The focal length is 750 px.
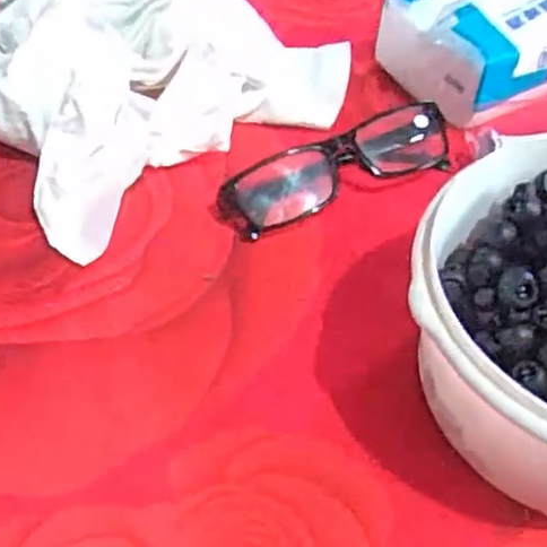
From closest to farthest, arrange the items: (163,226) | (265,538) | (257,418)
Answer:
(265,538) < (257,418) < (163,226)

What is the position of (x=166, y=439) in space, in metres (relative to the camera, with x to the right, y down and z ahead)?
(-0.045, 0.070, 0.313)

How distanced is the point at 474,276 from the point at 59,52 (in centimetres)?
27.1

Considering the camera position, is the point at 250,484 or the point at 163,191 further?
the point at 163,191

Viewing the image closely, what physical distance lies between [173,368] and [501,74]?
0.826 ft

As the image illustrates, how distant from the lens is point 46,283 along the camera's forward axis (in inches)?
14.44

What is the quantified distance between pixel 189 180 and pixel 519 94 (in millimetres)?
203

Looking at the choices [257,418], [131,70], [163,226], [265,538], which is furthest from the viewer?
[131,70]

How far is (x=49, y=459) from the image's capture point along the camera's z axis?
0.996ft

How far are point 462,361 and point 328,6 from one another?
35.6 cm

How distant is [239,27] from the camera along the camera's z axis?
0.460 meters

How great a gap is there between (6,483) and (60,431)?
0.097 ft

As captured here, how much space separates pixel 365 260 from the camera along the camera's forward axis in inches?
15.28

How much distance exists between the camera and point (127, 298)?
36.3 cm

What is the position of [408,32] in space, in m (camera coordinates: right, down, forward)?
(0.083, -0.147, 0.472)

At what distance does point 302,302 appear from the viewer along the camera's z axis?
369 mm

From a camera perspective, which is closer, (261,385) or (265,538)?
(265,538)

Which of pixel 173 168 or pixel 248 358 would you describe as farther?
pixel 173 168

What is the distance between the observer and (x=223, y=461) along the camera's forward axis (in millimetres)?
308

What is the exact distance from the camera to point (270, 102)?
455mm

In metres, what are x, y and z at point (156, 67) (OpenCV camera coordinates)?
(-0.066, -0.115, 0.431)

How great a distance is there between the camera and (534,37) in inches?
17.22

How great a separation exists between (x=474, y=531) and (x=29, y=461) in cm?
18.0
